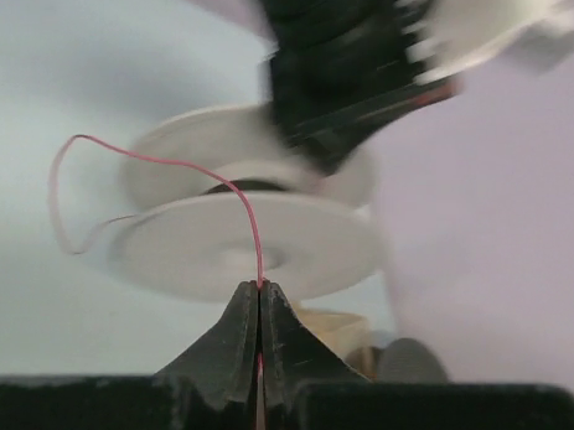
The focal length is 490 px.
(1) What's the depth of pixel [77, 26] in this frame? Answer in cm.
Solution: Pixel [77, 26] sits about 56.3 cm away.
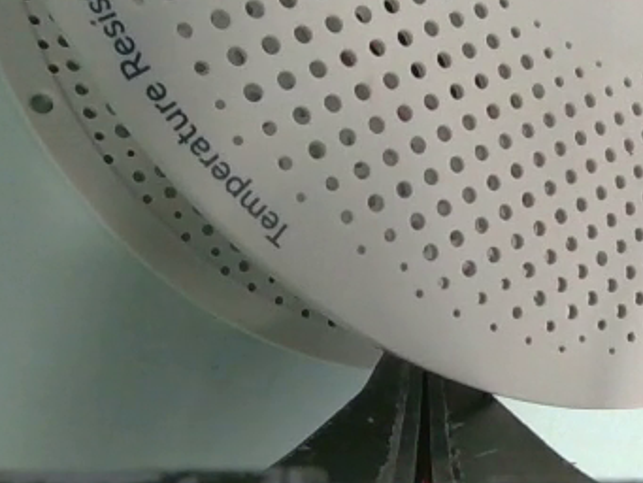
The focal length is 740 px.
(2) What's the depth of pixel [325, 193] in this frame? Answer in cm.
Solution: Pixel [325, 193] sits about 9.8 cm away.
